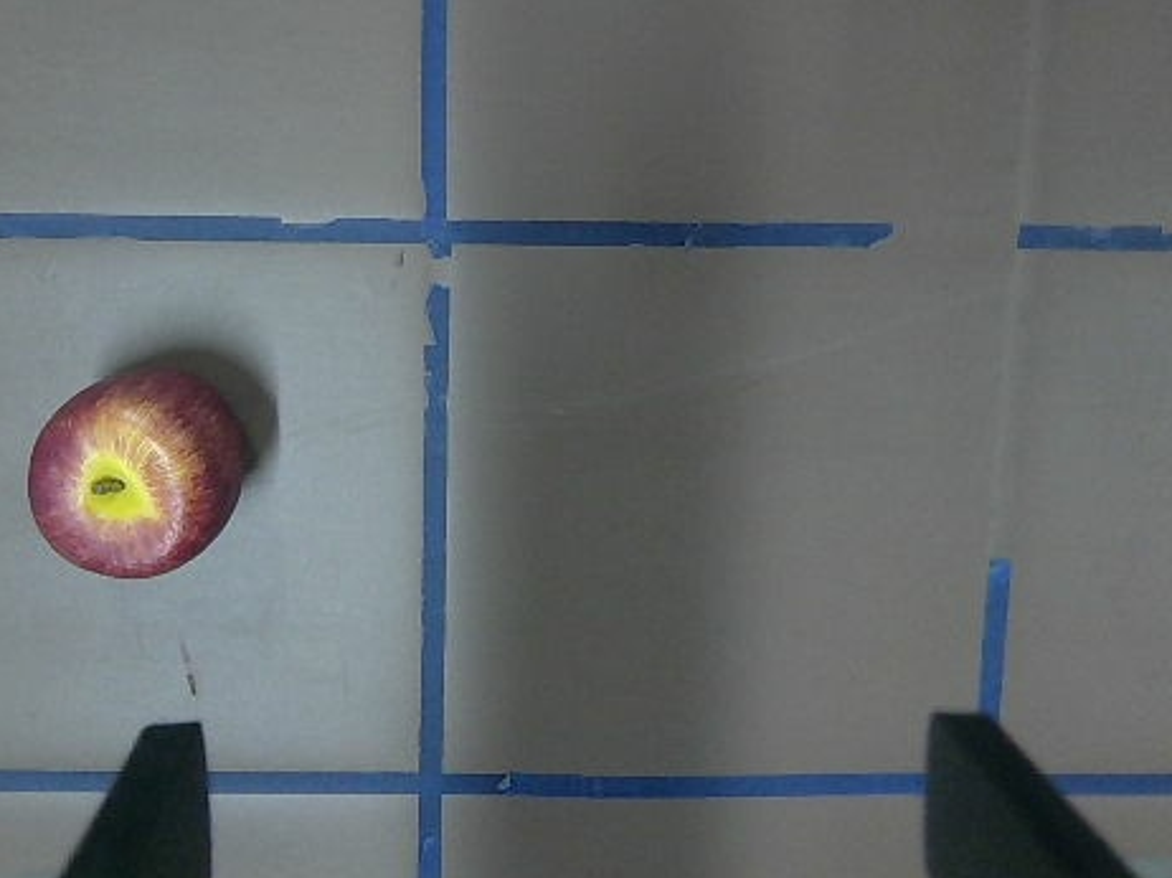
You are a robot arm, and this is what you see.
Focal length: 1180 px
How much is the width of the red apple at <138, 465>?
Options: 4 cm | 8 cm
8 cm
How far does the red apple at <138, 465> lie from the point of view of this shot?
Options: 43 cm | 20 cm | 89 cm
43 cm
